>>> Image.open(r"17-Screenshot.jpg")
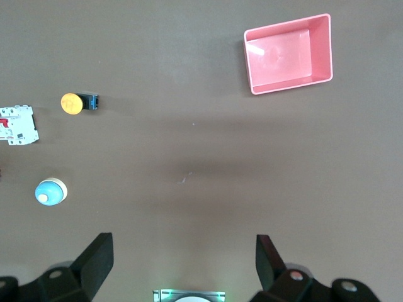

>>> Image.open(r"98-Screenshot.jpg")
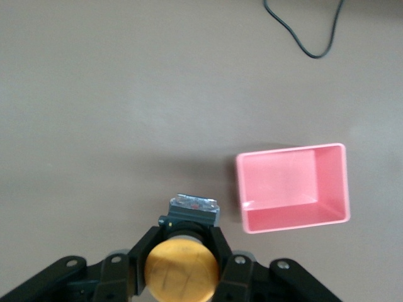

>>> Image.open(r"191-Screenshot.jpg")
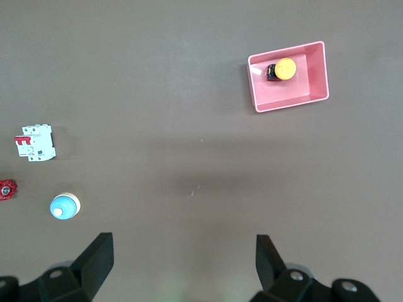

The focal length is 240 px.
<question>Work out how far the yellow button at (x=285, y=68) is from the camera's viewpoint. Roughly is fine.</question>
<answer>It's roughly 452 millimeters from the lens.</answer>
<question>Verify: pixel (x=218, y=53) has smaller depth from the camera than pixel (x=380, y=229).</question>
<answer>Yes.</answer>
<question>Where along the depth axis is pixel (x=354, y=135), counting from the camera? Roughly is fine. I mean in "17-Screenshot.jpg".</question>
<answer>About 528 millimeters.</answer>
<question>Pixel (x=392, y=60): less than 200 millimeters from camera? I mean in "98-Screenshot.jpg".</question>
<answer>No.</answer>
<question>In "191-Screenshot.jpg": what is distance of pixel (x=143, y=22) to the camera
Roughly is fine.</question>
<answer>Around 515 millimeters.</answer>
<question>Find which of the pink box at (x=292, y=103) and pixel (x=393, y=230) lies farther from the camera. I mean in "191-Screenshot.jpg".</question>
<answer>Pixel (x=393, y=230) is the farther one.</answer>
